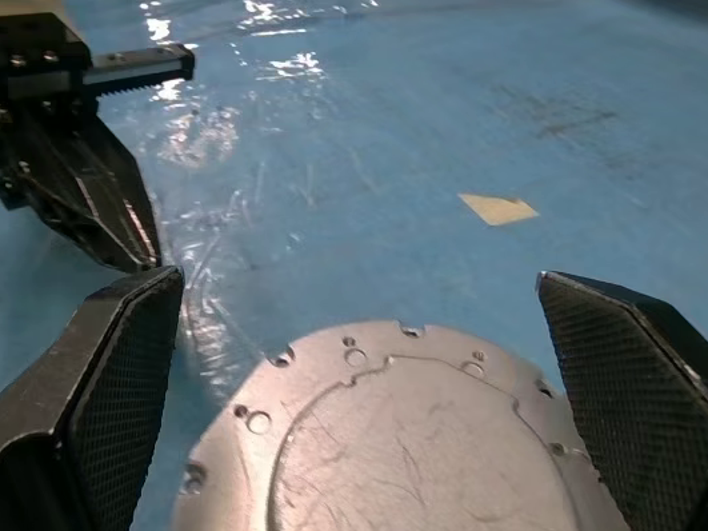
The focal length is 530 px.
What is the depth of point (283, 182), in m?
0.297
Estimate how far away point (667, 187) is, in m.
0.262
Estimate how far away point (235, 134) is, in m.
0.346
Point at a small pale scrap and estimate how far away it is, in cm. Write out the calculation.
Position in the image: (495, 210)
Edges: (471, 208), (537, 215)
Apparent size = sqrt((537 - 471)^2 + (215 - 208)^2) = 66 px
Actual size ≈ 3.1 cm
Distance from the camera = focal length * actual size / apparent size = 530 * 3.1 / 66 = 24.9 cm
